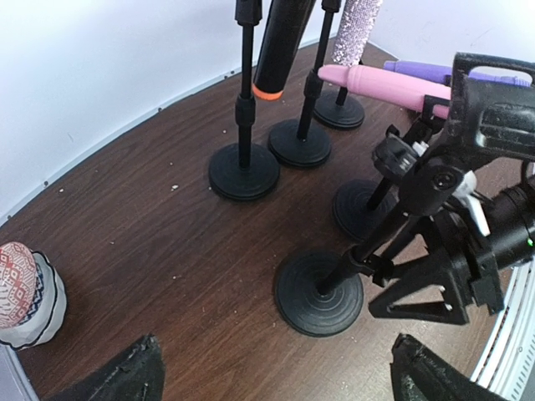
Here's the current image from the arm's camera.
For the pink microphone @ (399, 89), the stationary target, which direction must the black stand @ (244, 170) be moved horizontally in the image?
right
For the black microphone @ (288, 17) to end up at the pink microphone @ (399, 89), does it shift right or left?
right
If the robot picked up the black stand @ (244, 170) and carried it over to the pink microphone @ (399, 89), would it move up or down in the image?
up
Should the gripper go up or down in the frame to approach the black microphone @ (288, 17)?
up
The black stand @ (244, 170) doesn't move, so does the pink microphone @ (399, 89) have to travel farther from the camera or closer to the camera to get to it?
farther
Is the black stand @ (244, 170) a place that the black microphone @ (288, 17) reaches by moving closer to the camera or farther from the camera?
farther
